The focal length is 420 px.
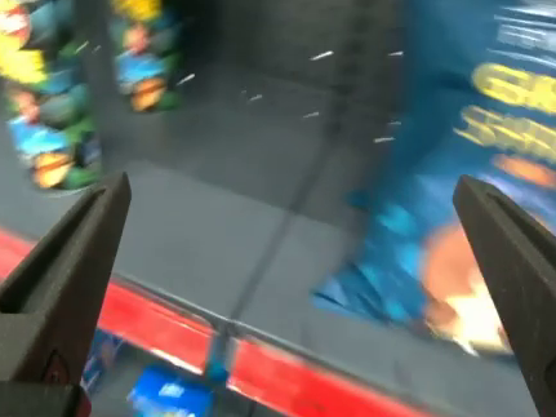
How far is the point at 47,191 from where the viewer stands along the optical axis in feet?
1.25

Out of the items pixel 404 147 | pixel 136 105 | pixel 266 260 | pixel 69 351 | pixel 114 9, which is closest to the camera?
pixel 69 351

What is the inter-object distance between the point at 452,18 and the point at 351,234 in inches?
7.98

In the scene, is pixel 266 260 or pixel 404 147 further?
pixel 266 260

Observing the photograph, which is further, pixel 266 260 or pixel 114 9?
pixel 114 9

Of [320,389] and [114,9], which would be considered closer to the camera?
[320,389]

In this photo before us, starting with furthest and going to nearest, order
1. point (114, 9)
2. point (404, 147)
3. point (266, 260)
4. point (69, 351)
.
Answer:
point (114, 9) → point (266, 260) → point (404, 147) → point (69, 351)

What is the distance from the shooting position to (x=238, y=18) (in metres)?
0.47

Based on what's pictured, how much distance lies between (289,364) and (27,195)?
0.927 feet

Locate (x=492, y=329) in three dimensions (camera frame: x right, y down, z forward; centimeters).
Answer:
(14.9, 8.4, 29.8)

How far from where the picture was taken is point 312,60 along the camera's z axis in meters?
0.47

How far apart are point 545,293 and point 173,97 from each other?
1.567 feet

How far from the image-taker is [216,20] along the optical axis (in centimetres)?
48.1

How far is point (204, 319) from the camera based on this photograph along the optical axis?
0.32 metres

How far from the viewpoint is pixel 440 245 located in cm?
27.7

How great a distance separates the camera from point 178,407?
52.6 cm

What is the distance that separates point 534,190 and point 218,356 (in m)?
0.24

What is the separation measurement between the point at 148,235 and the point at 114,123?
0.599 ft

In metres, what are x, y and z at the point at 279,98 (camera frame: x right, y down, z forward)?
(0.001, -0.136, 0.521)

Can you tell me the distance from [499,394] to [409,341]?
6.7 cm

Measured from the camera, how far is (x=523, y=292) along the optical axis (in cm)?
9.3

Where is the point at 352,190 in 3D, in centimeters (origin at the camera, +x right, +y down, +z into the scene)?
(7.8, -1.9, 44.2)

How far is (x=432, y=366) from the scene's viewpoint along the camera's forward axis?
0.31 meters
